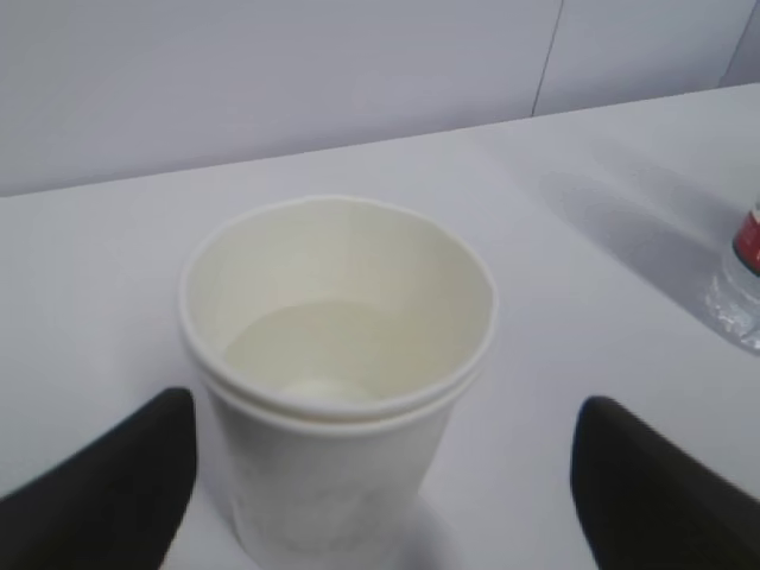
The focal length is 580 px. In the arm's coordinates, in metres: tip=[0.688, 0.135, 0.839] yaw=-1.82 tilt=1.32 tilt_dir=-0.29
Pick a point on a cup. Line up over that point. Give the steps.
Cup: at (339, 315)
Spot straight below the gripper: (373, 494)
Error right in the picture ≈ -0.012 m
Error up in the picture ≈ 0.055 m
Picture right, in the arm's axes = (cos(yaw), sin(yaw)) = (cos(-1.82), sin(-1.82)) = (-0.247, -0.969)
Picture up, in the arm's axes = (-sin(yaw), cos(yaw)) = (0.969, -0.247)
Move = error right × picture right + error up × picture up = -0.012 × (-0.247, -0.969) + 0.055 × (0.969, -0.247) = (0.056, -0.002) m
Target = tip + move = (0.688, 0.135) + (0.056, -0.002) = (0.744, 0.133) m
Length of the move = √(0.056² + (-0.002)²) = 0.056 m
Already lined up (within 0.02 m)? 0.056 ≥ 0.02, so no
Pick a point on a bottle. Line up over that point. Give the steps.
Bottle: at (732, 299)
Spot straight below the gripper: (373, 494)
Error right in the picture ≈ 0.165 m
Error up in the picture ≈ 0.130 m
Picture right, in the arm's axes = (cos(yaw), sin(yaw)) = (cos(-1.82), sin(-1.82)) = (-0.247, -0.969)
Picture up, in the arm's axes = (-sin(yaw), cos(yaw)) = (0.969, -0.247)
Move = error right × picture right + error up × picture up = 0.165 × (-0.247, -0.969) + 0.130 × (0.969, -0.247) = (0.085, -0.192) m
Target = tip + move = (0.688, 0.135) + (0.085, -0.192) = (0.773, -0.057) m
Length of the move = √(0.085² + (-0.192)²) = 0.210 m
Already lined up (within 0.02 m)? 0.210 ≥ 0.02, so no
